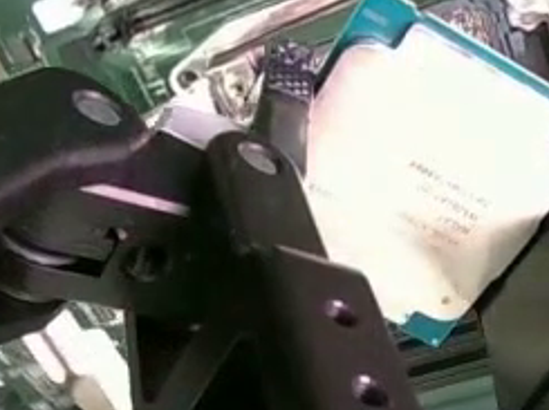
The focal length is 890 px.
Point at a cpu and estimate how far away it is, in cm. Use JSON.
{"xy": [453, 189], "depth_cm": 14.4}
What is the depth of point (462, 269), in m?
0.153
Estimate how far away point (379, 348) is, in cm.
8.5
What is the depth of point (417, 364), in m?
0.256
